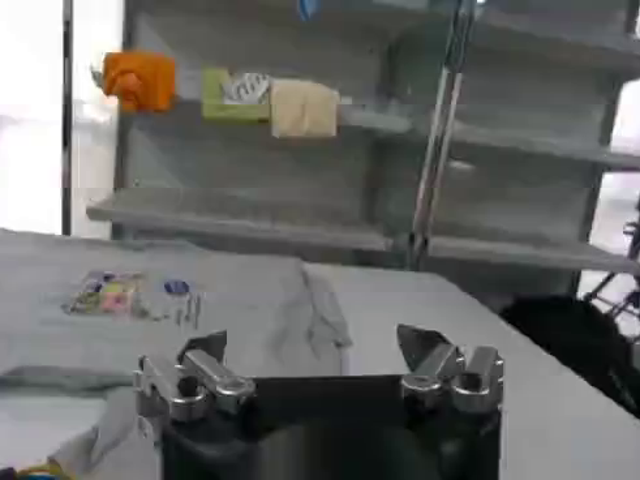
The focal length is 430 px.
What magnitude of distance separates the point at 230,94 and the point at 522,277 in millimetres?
1404

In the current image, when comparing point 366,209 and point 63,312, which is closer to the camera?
point 63,312

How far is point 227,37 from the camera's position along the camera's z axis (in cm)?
151.6

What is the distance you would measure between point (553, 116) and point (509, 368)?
1630 millimetres

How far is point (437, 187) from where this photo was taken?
4.020ft

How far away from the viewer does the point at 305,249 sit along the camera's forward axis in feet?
5.454

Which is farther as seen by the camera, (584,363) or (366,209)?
(366,209)

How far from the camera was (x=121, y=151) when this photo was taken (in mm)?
1518

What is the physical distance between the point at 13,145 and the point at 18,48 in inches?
14.35

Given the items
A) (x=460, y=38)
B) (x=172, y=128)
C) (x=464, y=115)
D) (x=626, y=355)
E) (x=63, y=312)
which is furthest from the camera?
(x=464, y=115)

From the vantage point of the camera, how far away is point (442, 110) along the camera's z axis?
3.849 ft

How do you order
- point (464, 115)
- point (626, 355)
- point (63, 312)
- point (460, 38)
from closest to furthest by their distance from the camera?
point (63, 312)
point (460, 38)
point (626, 355)
point (464, 115)

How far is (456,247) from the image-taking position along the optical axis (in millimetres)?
1409

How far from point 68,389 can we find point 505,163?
5.787 ft

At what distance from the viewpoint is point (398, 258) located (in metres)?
1.326

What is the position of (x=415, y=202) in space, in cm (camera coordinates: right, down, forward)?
(27.0, -10.6, 124.8)

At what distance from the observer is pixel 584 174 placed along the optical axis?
182.6 cm

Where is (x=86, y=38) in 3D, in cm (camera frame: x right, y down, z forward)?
(-88.7, -76.3, 160.7)

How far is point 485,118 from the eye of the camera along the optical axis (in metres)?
1.735

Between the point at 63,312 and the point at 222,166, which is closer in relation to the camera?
the point at 63,312

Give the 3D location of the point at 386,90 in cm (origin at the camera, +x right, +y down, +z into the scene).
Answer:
(24.4, -55.0, 161.2)

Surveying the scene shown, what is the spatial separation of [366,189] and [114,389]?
1.419m

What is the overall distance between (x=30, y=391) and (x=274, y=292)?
12.79 inches
